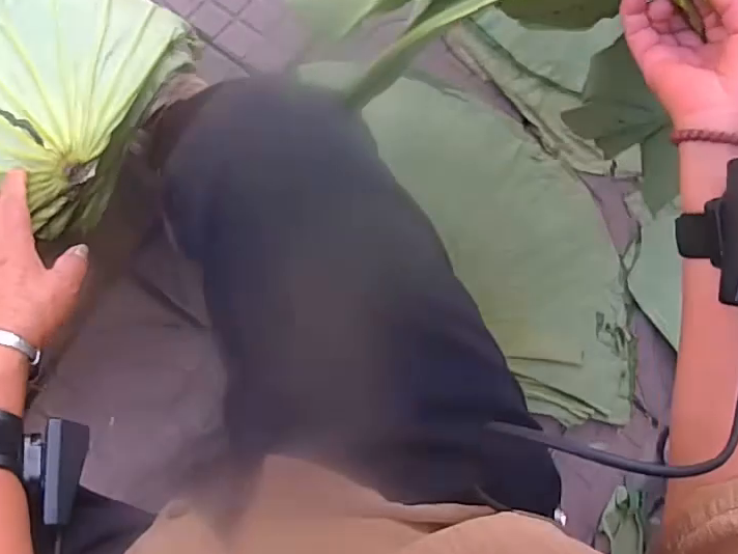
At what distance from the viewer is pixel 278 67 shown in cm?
80.8

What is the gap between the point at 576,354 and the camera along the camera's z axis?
849 mm

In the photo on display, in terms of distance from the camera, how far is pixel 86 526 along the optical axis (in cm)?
35.9

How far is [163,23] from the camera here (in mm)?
513

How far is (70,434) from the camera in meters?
0.353

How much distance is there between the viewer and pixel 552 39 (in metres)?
0.884

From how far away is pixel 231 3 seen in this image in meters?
0.818
